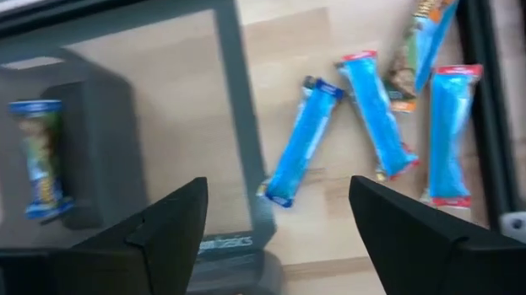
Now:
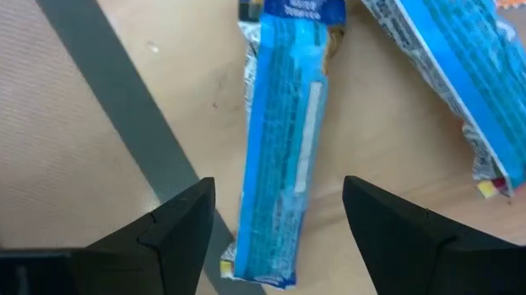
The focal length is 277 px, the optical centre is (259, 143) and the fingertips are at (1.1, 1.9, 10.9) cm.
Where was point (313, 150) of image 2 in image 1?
[317, 143]
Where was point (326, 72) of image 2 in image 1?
[331, 114]
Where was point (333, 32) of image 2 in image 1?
[337, 101]
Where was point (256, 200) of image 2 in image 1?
[290, 155]
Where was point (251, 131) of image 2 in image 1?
[297, 127]
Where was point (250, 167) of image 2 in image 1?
[292, 140]
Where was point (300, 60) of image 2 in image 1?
[322, 107]
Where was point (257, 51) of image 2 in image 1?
[308, 99]
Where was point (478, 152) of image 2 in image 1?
[378, 160]
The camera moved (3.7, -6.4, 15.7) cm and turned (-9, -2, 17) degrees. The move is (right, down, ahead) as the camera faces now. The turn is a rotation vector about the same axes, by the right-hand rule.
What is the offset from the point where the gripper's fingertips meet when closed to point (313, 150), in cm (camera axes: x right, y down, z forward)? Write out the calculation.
In image 1: (317, 143)
Lens distortion: small
With the camera's turn undone = (317, 143) rotated by (9, 2, -17) degrees = (319, 81)
Disparity in y = 81 - 150 = -69 px
Pixels from centre = 81 - 143 = -62 px
Depth = (focal length * move down - pixels from centre * move ahead) / disparity = (277 * (-6.4) - (-62) * 15.7) / (-69) = (-1772.8 - (-973.4)) / (-69) = -799.4 / (-69) = 11.6 cm
Right of the camera = (x - centre x) * depth / focal length = (313 - 259) * 11.6 / 277 = 2.3 cm
Down from the camera = (y - centre y) * depth / focal length = (150 - 143) * 11.6 / 277 = 0.3 cm
Offset = (right, down, depth) - fingertips = (2.3, 0.3, 11.6) - (1.1, 1.9, 10.9) = (1.2, -1.6, 0.7) cm
Is that point where the fingertips would close? maybe
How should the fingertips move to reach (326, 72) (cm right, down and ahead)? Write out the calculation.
In image 1: (331, 114)
Lens distortion: small
With the camera's turn undone = (331, 114) rotated by (9, 2, -17) degrees = (325, 47)
Disparity in y = 47 - 72 = -25 px
Pixels from centre = 47 - 143 = -96 px
Depth = (focal length * move down - pixels from centre * move ahead) / disparity = (277 * (-6.4) - (-96) * 15.7) / (-25) = (-1772.8 - (-1507.2)) / (-25) = -265.6 / (-25) = 10.6 cm
Right of the camera = (x - centre x) * depth / focal length = (326 - 259) * 10.6 / 277 = 2.6 cm
Down from the camera = (y - centre y) * depth / focal length = (72 - 143) * 10.6 / 277 = -2.7 cm
Offset = (right, down, depth) - fingertips = (2.6, -2.7, 10.6) - (1.1, 1.9, 10.9) = (1.5, -4.6, -0.3) cm
Is that point where the fingertips would close? no
